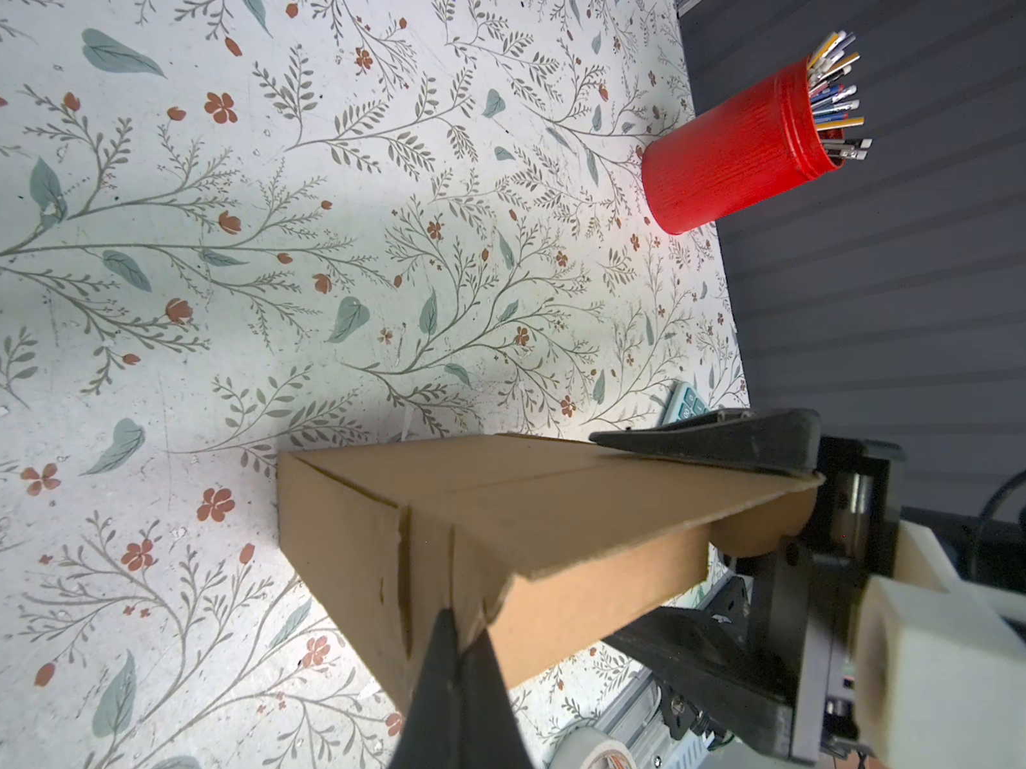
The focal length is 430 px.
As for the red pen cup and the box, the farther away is the red pen cup.
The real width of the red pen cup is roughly 99 mm.
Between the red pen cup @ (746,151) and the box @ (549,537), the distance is 474 mm.
